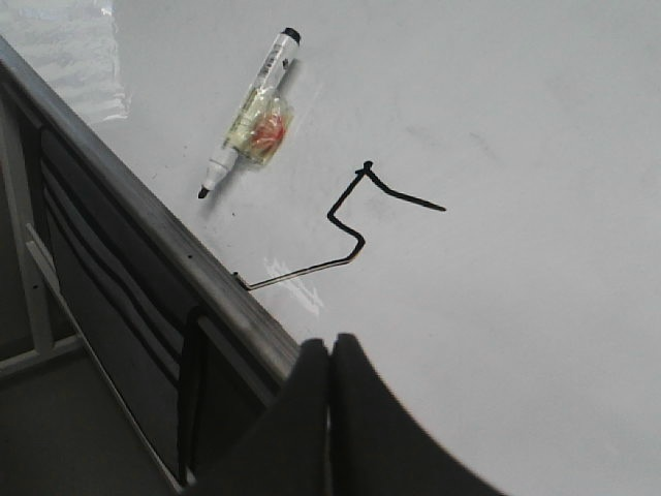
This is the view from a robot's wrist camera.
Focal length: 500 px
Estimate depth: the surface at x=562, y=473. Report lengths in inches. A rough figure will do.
9 in from the camera.
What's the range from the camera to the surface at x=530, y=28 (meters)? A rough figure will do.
About 0.29 m from the camera.
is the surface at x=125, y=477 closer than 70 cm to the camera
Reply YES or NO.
NO
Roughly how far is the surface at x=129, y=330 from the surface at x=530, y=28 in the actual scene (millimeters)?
Approximately 510 mm.
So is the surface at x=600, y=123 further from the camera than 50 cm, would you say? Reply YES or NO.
NO
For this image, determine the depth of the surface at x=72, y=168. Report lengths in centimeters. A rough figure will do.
The surface at x=72, y=168 sits about 51 cm away.
